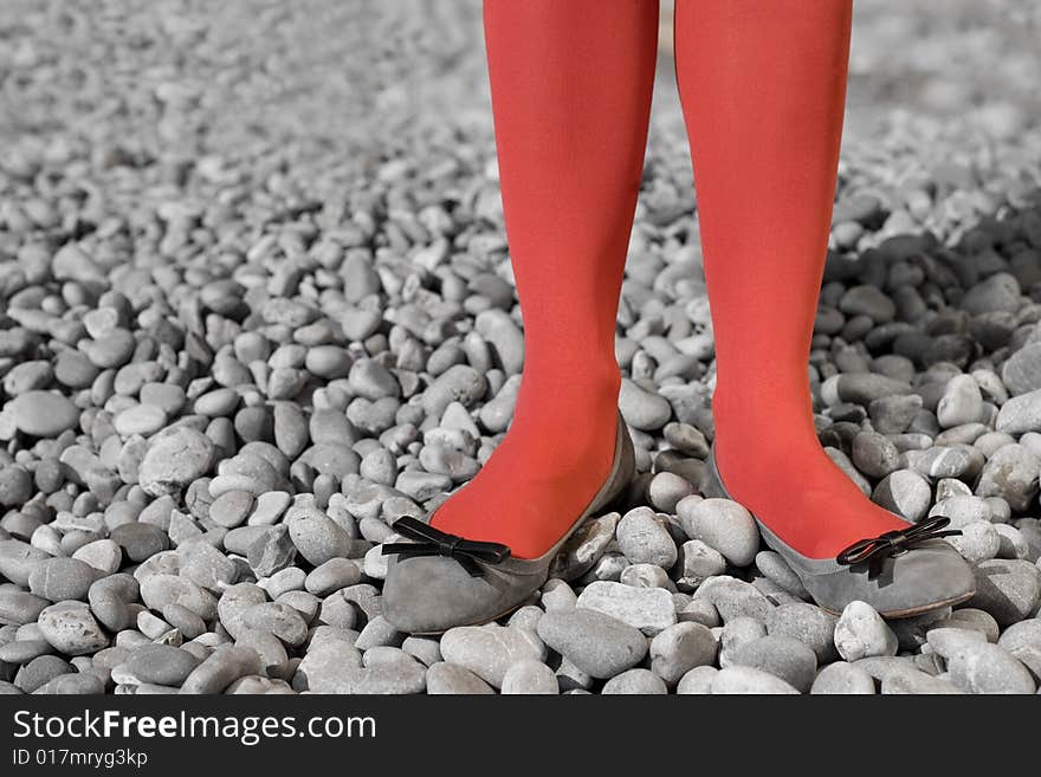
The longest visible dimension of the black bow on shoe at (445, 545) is 0.082 m.
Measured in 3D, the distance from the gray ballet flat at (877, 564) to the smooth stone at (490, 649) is 0.262 m.
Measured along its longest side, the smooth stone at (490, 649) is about 0.069 m.
